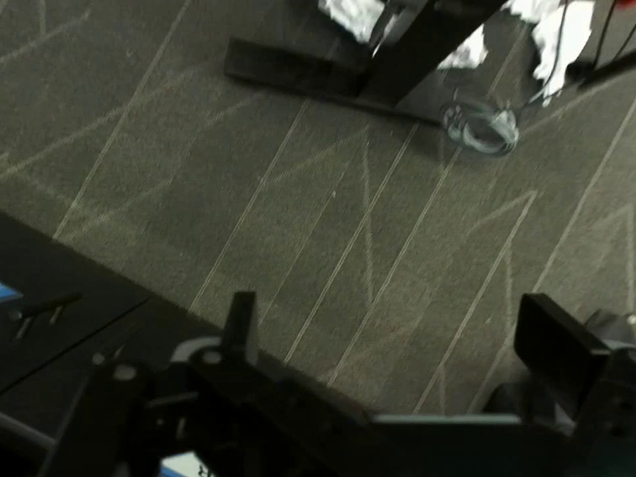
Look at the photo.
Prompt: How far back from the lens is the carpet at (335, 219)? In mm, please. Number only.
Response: 1045

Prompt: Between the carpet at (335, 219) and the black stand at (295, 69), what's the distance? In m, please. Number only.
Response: 0.318

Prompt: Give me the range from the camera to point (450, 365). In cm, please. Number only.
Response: 109.2

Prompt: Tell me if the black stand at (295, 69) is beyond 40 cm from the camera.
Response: yes

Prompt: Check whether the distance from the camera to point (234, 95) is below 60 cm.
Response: no

